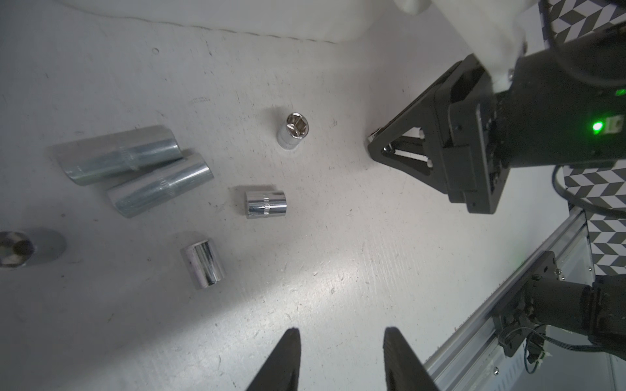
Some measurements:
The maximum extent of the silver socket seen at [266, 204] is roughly 2.7 cm.
